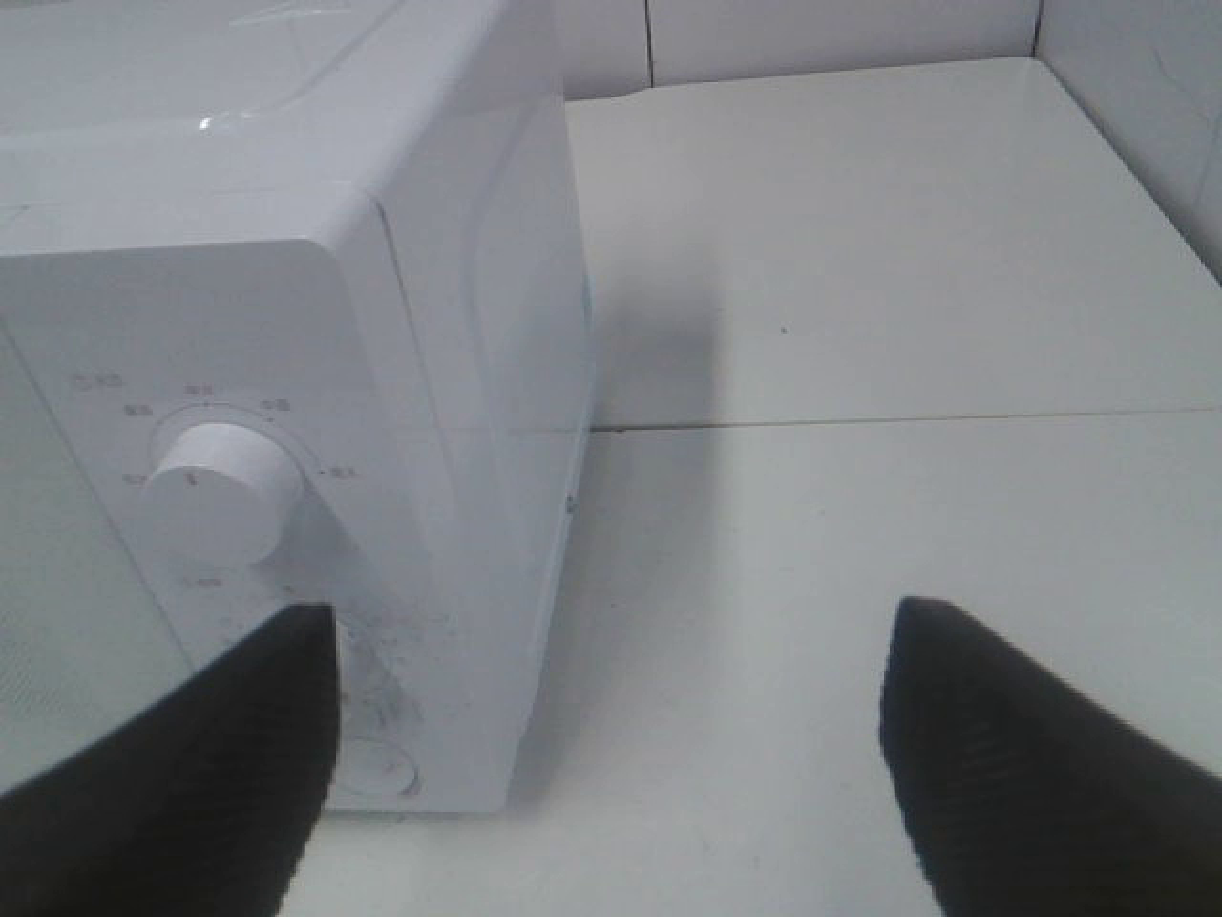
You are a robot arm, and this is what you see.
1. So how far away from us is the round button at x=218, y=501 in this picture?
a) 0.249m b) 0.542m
a
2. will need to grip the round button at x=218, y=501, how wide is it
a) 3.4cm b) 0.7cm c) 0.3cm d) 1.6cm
a
